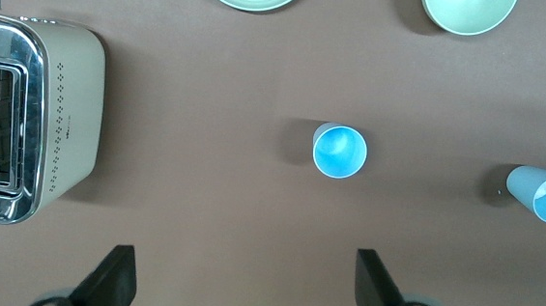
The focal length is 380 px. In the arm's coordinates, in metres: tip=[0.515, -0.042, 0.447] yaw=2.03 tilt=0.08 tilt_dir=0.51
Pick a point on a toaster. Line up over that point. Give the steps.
Toaster: pixel (29, 70)
Spot straight below the gripper: (262, 118)
Gap right in the image: about -0.260 m
Gap up in the image: about 0.085 m
Image right, in the arm's axes = (cos(yaw), sin(yaw)) = (cos(2.03), sin(2.03)) = (-0.443, 0.896)
Image up, in the arm's axes = (-sin(yaw), cos(yaw)) = (-0.896, -0.443)
Move = gap right * image right + gap up * image up = -0.260 * (-0.443, 0.896) + 0.085 * (-0.896, -0.443) = (0.039, -0.271) m
Target = tip + move = (0.515, -0.042) + (0.039, -0.271) = (0.554, -0.313) m
Distance to move = sqrt(0.039^2 + (-0.271)^2) = 0.274 m
Lined up to begin with (within 0.02 m)? 0.274 >= 0.02, so no
